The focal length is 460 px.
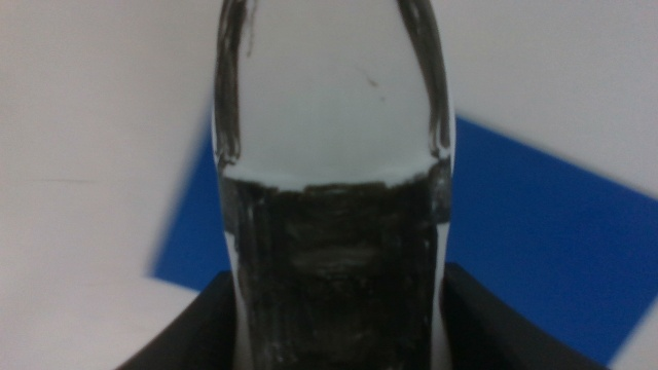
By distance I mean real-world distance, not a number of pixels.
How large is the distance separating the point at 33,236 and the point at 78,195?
0.02 metres

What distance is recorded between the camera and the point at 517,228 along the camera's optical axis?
17.6 cm

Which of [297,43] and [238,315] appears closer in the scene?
[297,43]

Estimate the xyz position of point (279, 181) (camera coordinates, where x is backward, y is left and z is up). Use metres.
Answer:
(-0.081, 0.010, 0.001)

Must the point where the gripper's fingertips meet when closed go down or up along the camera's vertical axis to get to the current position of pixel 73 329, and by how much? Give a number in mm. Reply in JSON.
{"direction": "down", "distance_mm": 26}

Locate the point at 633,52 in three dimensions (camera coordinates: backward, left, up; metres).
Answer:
(-0.158, -0.102, 0.046)

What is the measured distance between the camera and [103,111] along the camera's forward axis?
0.15m

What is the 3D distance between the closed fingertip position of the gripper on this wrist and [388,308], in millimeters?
37

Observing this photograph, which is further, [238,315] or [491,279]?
[491,279]

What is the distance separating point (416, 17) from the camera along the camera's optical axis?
15.2 cm

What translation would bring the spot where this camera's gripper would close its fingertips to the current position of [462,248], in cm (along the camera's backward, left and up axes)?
(-5.9, -4.5, 0.5)

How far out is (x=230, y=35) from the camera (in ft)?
0.28

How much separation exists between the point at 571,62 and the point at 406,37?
10.2cm

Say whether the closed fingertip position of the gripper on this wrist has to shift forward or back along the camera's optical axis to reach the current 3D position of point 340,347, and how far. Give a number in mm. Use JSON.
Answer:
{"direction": "back", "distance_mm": 37}

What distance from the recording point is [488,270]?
0.594 feet

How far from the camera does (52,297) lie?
17.4cm

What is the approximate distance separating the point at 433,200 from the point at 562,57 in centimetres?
6.5

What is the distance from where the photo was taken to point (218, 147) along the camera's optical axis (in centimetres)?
8.9

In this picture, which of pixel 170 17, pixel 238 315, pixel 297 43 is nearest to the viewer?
pixel 297 43

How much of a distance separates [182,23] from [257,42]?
8.1 centimetres

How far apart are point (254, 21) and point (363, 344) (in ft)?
0.20

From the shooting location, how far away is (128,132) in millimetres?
157

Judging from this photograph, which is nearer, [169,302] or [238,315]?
[238,315]

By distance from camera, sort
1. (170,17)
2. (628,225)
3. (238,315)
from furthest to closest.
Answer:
(628,225), (170,17), (238,315)

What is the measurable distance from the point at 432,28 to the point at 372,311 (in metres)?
0.11

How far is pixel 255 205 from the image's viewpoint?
8.2cm

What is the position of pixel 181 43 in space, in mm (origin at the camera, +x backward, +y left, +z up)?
(-151, 49, 46)
